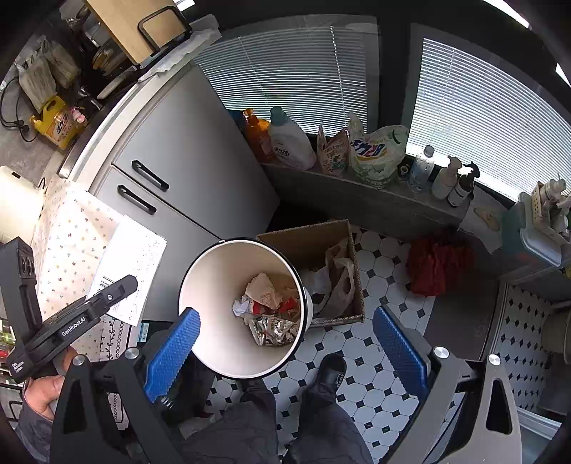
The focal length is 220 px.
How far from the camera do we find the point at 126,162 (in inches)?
13.51

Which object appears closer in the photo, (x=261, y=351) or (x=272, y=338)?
(x=261, y=351)

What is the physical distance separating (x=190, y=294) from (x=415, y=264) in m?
0.82

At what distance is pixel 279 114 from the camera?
574 mm

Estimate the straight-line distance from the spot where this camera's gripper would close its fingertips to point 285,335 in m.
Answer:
0.42

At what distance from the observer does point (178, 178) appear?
1.622 ft

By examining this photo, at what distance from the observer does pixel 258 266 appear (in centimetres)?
48.3

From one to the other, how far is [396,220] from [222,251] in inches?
27.97

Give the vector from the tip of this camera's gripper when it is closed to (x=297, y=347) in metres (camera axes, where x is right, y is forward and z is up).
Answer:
(0.016, 0.169, -0.114)

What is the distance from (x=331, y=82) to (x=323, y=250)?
0.56 meters

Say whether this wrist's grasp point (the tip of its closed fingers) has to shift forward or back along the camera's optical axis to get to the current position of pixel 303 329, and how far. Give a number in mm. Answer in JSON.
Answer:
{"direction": "forward", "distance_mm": 175}

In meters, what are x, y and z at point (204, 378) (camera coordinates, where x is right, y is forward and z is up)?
(-0.386, 0.854, -0.636)

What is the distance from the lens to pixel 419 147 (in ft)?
1.74

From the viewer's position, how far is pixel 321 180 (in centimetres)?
77.4

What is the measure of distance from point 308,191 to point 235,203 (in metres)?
0.32

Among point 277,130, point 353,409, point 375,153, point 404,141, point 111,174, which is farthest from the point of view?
point 353,409

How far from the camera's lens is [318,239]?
700 millimetres

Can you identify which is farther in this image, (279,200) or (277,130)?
(279,200)

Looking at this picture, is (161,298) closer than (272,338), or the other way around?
(272,338)

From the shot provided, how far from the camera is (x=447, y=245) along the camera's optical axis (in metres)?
0.68

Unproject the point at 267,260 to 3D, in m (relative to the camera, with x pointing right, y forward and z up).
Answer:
(-0.033, 0.412, -0.030)

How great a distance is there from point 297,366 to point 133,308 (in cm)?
90.5

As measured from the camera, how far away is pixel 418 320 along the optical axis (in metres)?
0.83

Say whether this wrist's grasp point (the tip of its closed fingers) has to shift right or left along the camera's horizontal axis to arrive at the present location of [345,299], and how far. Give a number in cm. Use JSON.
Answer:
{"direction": "right", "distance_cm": 18.6}

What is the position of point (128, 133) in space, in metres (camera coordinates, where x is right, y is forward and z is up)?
(-0.320, 0.320, 0.227)

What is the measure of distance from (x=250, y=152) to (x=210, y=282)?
499 millimetres

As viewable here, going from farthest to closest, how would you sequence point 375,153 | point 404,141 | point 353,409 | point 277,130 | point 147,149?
point 353,409, point 277,130, point 375,153, point 404,141, point 147,149
